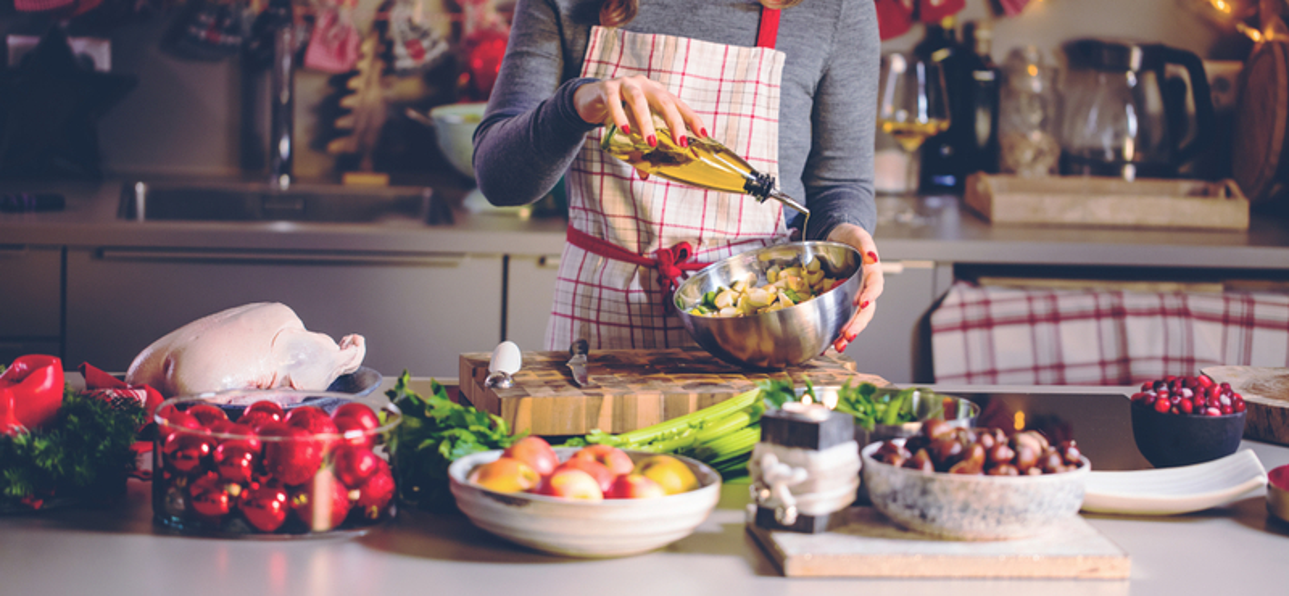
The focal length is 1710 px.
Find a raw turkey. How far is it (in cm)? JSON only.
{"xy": [245, 355], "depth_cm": 201.0}
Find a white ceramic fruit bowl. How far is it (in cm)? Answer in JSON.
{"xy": [584, 516], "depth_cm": 161.7}
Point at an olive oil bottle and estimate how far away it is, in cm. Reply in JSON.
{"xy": [695, 165], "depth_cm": 222.4}
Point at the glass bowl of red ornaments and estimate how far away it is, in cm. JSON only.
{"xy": [273, 464], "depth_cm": 163.7}
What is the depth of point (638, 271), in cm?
254.1
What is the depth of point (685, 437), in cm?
190.0
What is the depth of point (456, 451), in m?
1.759
